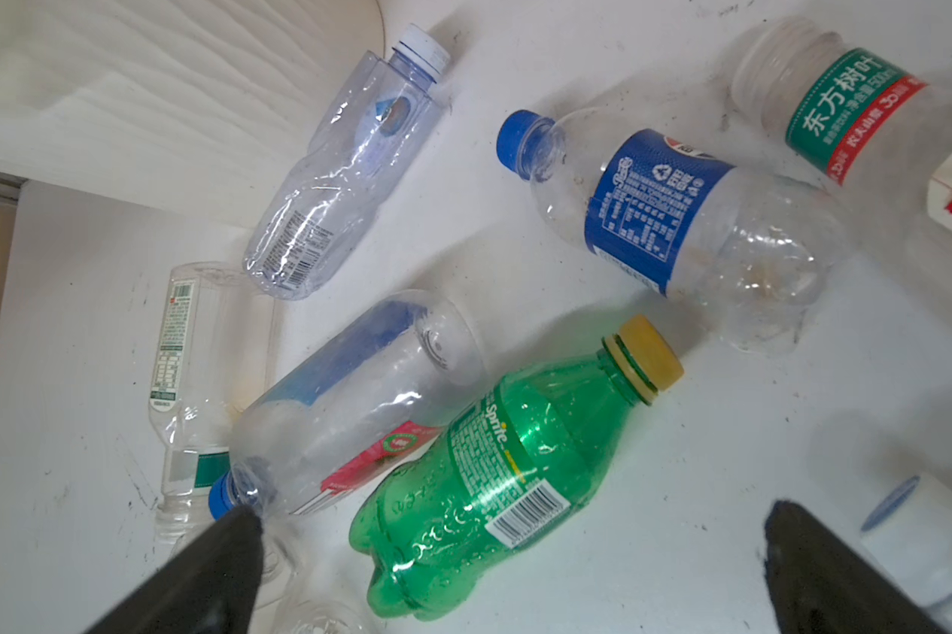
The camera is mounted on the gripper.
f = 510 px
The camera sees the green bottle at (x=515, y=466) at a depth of 20.0 cm.
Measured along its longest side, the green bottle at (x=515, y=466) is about 16.4 cm.
